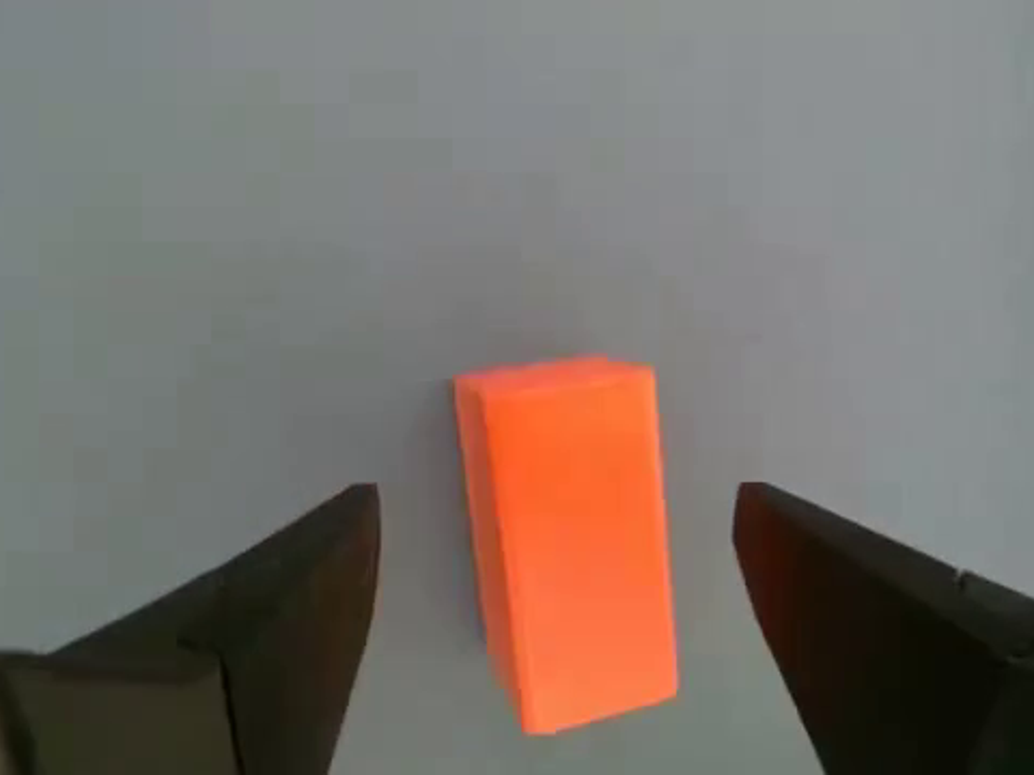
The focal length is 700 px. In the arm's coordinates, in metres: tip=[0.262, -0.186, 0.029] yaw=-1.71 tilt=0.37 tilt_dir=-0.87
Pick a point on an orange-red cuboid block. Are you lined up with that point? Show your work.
Orange-red cuboid block: pixel (567, 537)
Spot straight below the gripper: (545, 499)
Gap right in the image ~ 0.004 m
Gap up in the image ~ -0.007 m
Image right, in the arm's axes = (cos(yaw), sin(yaw)) = (cos(-1.71), sin(-1.71)) = (-0.139, -0.990)
Image up, in the arm's axes = (-sin(yaw), cos(yaw)) = (0.990, -0.139)
Move = gap right * image right + gap up * image up = 0.004 * (-0.139, -0.990) + (-0.007) * (0.990, -0.139) = (-0.007, -0.003) m
Target = tip + move = (0.262, -0.186) + (-0.007, -0.003) = (0.255, -0.189) m
Distance to move = sqrt((-0.007)**2 + (-0.003)**2) = 0.008 m
Lined up (within 0.02 m)? 0.008 < 0.02, so yes
